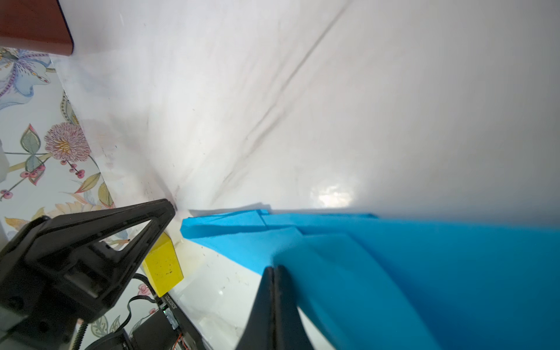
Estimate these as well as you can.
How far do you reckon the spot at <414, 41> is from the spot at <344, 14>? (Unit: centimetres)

1.6 centimetres

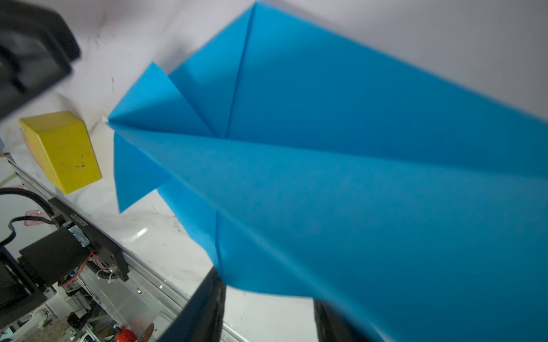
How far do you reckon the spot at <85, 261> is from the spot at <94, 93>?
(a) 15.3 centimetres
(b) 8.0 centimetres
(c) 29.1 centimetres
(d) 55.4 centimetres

(c) 29.1 centimetres

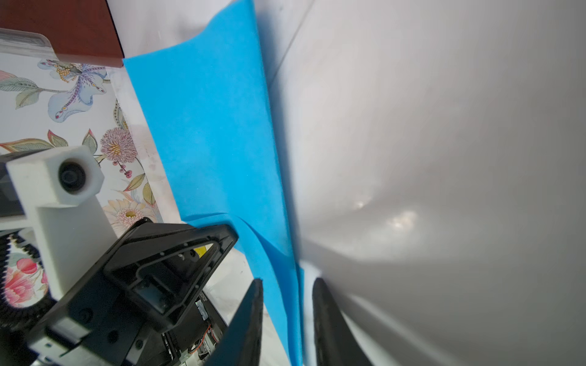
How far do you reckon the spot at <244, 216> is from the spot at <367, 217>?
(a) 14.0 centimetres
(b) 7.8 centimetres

(b) 7.8 centimetres

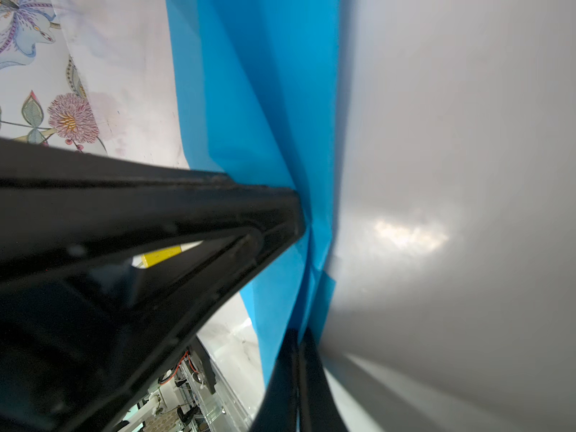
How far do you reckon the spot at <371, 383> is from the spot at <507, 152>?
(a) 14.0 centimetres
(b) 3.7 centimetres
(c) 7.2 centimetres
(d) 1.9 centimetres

(c) 7.2 centimetres

